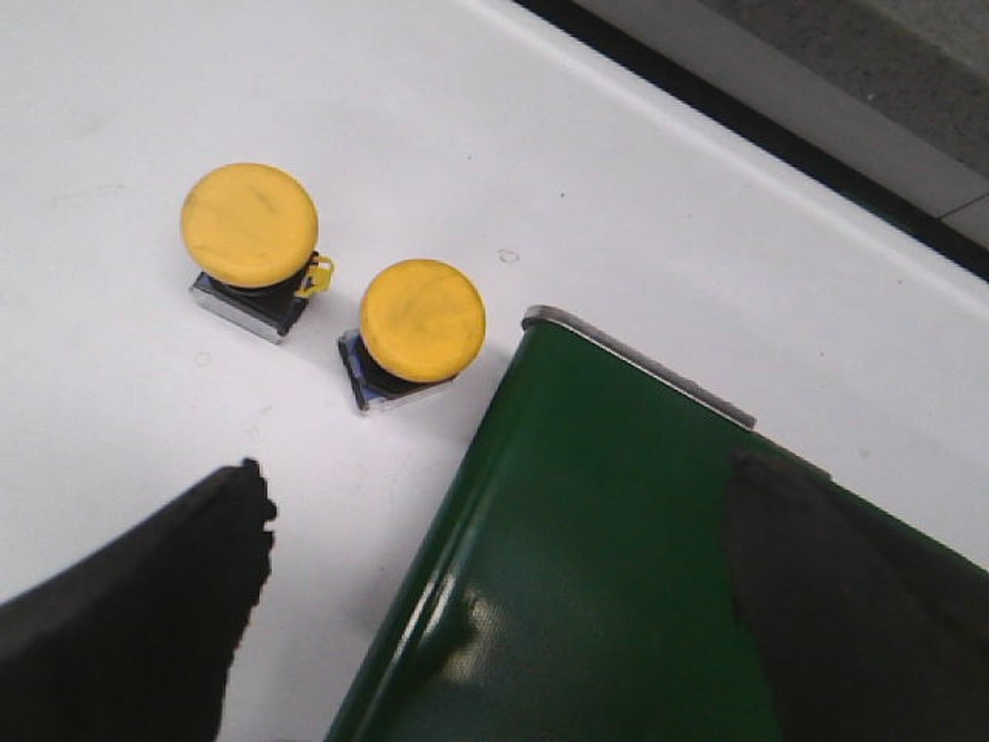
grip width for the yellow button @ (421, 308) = 0.04 m
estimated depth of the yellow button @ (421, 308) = 0.22 m
